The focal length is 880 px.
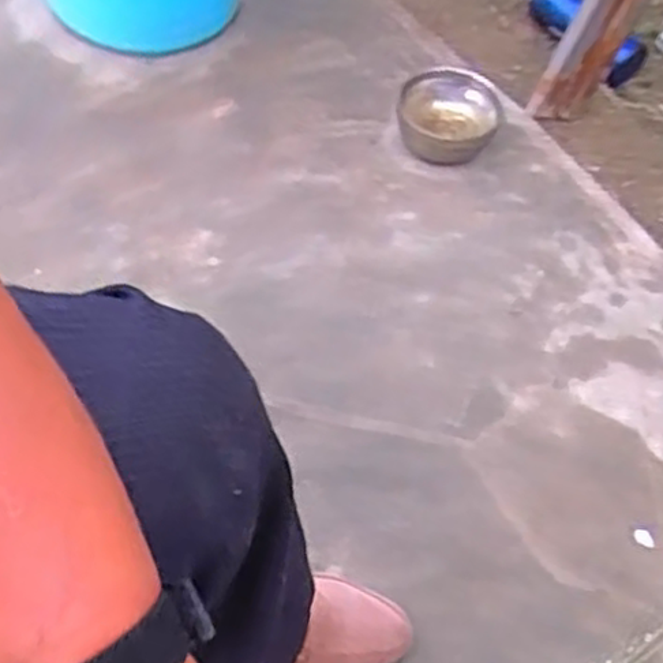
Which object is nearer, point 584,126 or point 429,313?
point 429,313

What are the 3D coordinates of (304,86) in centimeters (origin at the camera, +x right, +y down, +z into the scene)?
(-4.0, -31.5, 125.0)

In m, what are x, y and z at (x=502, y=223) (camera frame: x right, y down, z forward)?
(0.194, -0.118, 1.081)

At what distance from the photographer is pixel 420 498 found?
2.805 feet

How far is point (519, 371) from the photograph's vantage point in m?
0.96

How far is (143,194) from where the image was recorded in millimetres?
1103

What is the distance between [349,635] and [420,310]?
0.41 meters

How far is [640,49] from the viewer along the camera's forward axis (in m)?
1.26

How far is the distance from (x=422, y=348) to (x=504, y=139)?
32.3 centimetres

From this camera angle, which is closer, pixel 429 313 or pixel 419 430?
pixel 419 430

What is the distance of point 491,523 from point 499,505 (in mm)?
22

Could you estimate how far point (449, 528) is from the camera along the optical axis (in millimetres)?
836

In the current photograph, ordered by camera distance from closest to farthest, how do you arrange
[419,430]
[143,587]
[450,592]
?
[143,587], [450,592], [419,430]

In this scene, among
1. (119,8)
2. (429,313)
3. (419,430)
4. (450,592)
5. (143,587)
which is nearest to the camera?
(143,587)

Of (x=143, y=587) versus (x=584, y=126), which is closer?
(x=143, y=587)

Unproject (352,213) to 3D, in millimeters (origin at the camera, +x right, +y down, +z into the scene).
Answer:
(22, -134, 1102)

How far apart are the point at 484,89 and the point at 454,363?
1.249 feet

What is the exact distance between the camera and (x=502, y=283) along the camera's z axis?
3.388 feet

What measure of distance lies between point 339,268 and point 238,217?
0.462ft

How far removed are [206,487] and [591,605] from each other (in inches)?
23.05

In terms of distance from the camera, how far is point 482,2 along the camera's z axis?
4.557 ft

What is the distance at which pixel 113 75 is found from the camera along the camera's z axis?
1.24m

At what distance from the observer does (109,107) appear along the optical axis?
3.921ft
